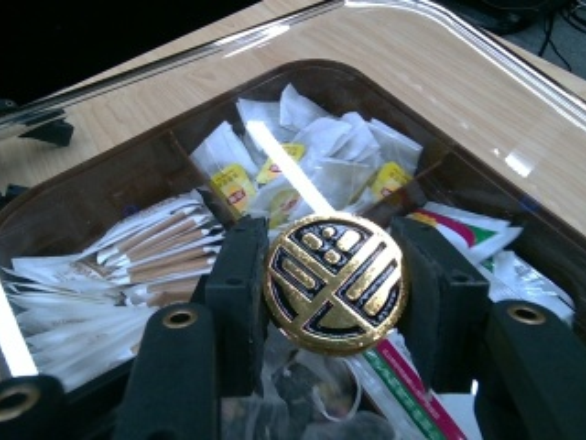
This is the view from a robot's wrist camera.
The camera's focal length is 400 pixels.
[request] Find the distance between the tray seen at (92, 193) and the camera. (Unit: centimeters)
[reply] About 25.4 cm
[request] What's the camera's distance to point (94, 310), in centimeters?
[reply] About 19.7 cm
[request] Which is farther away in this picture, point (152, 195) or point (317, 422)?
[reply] Point (152, 195)
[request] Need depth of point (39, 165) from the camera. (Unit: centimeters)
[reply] About 33.5 cm
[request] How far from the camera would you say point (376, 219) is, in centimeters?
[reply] About 22.5 cm
